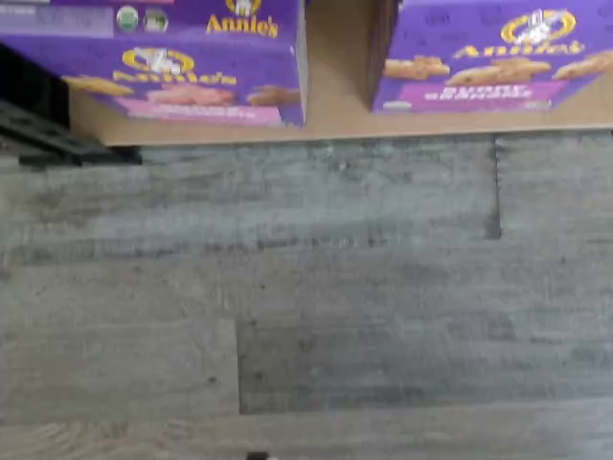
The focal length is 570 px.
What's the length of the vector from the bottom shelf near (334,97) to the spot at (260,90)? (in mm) Looks like 135 mm.
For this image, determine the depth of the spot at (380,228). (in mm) Its depth is about 518 mm.
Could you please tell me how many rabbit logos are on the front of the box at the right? There is one rabbit logo on the front of the box at the right.
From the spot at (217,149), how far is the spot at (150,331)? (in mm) About 175 mm.
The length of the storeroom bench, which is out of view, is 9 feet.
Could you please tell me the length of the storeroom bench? The storeroom bench is 9 feet long.
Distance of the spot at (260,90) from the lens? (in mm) Roughly 329 mm.
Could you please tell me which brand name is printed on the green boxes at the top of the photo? The boxes are actually purple rather than green, and the brand name on them is Annie's.
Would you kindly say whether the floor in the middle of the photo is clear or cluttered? It is clear.
